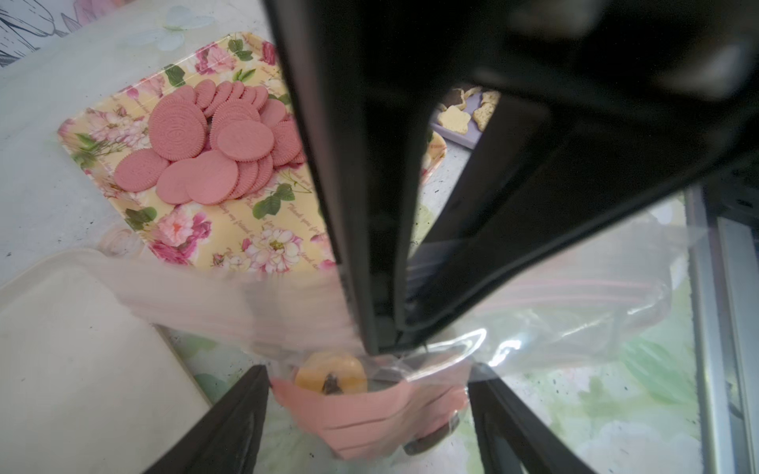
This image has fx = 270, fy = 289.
if the hand moves 87 millimetres straight ahead, does it still fall short of the flowered tray near x=262, y=232
Answer:
Yes.
Is the arm lined up on the flowered tray near x=262, y=232, give or take 40 millimetres?
Answer:
No.
